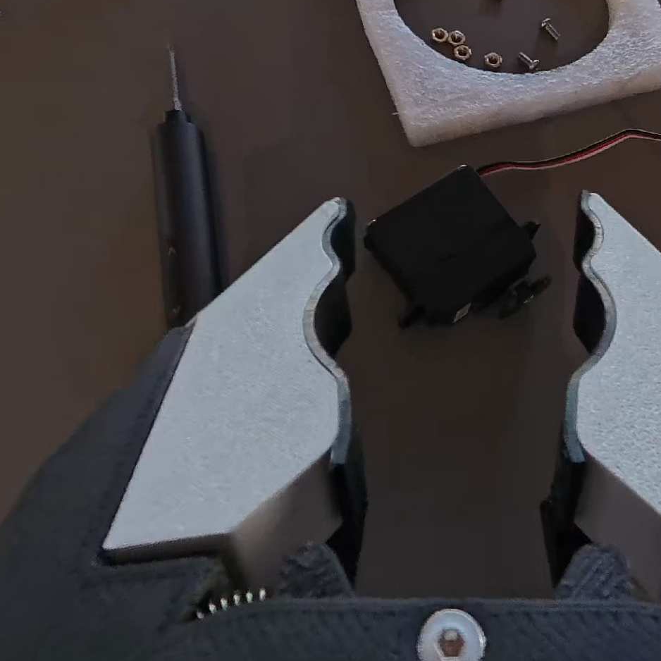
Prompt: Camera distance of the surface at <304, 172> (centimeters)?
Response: 20.6 centimeters.

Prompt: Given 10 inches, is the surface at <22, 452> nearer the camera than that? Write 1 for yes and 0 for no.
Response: 1

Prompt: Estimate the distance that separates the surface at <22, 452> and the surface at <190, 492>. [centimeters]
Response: 13.6 centimeters.

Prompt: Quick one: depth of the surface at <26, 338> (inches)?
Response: 8.0 inches.

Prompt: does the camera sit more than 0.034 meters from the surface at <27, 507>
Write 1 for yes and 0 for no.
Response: 1

